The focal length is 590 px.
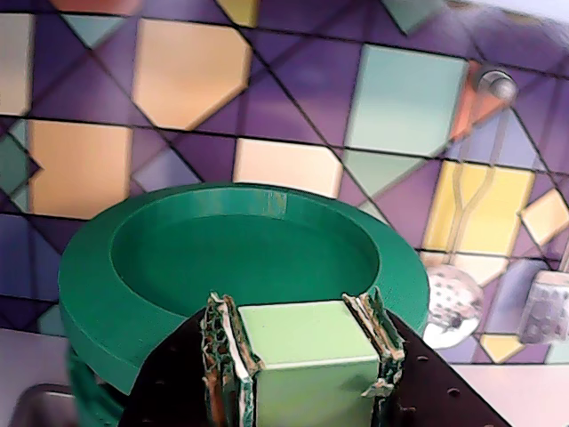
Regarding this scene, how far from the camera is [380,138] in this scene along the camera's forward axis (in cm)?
36.6

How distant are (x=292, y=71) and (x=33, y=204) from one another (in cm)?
18.3

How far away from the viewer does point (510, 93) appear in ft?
1.19

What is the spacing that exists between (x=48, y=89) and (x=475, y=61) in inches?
10.22

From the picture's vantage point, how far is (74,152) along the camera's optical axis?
350 mm

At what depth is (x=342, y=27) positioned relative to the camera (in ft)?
1.11

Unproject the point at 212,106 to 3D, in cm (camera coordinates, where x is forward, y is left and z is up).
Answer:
(34.8, 5.6, 6.3)

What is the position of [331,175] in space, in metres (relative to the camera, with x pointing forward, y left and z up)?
(0.371, -0.016, 0.022)

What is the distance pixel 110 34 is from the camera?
329 mm

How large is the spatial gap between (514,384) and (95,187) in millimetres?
337

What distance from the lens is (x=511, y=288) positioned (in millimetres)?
411

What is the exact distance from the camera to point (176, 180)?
362mm

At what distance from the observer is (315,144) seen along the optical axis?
0.36 metres

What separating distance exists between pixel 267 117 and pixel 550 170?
19.2 cm

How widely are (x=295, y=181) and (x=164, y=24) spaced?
12.3 centimetres

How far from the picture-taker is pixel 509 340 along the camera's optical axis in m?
0.43

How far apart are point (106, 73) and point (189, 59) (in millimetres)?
50

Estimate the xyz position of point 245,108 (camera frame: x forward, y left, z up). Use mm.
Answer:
(351, 36, 62)
